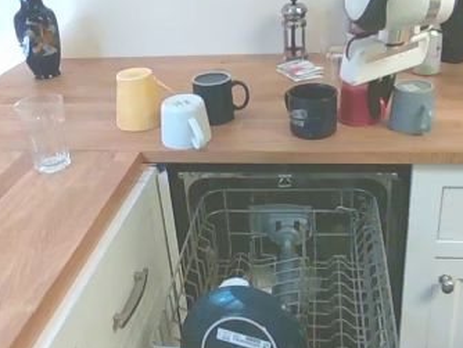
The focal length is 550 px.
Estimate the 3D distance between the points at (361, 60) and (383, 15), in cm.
14.9
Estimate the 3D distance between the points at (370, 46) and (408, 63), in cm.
12.2
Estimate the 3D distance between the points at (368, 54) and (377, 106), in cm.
13.5
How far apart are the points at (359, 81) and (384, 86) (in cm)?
8.5
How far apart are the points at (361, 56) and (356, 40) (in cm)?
2.8
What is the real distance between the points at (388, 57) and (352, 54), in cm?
8.6
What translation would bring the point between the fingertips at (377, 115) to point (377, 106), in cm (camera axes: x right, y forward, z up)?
-0.8, -2.9, 1.9
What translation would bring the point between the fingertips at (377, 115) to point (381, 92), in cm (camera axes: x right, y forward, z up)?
-0.3, -4.2, 4.5
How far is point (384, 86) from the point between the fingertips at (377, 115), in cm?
7.2
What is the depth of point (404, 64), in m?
1.052
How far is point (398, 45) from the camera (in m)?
0.999
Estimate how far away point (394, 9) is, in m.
0.838
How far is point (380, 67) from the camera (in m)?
1.018
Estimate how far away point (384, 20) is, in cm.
84.9
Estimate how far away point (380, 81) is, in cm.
104.7
